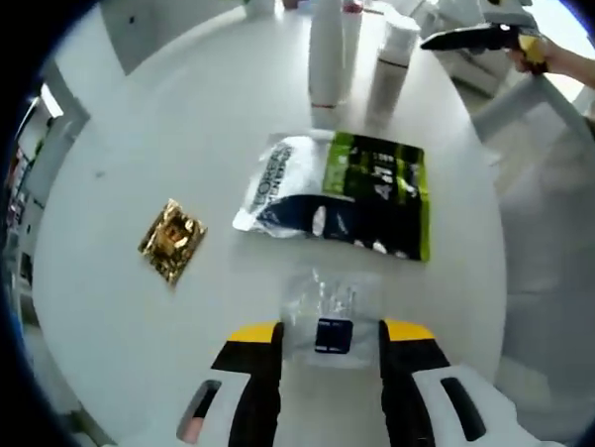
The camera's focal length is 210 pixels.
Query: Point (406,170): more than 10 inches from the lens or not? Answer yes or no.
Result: no
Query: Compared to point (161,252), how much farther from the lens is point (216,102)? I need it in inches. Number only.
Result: 3.0
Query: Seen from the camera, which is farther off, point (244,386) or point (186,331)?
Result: point (186,331)
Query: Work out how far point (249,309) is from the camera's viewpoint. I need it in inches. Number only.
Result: 5.6
